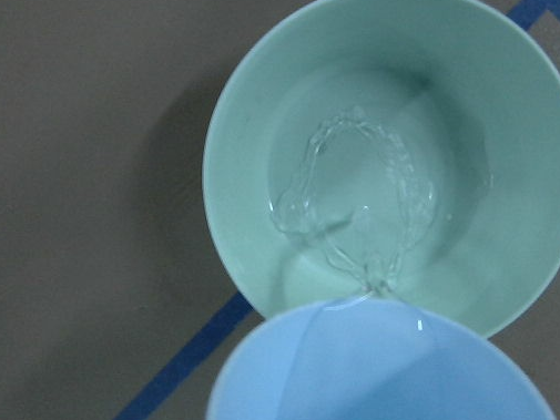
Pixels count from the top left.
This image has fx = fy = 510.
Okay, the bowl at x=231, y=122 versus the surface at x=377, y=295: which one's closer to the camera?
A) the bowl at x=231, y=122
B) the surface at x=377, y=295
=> A
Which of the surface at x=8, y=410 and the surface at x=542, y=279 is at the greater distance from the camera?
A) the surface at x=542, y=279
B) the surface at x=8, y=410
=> B
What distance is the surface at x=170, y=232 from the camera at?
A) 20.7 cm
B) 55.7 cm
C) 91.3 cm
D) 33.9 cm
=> A
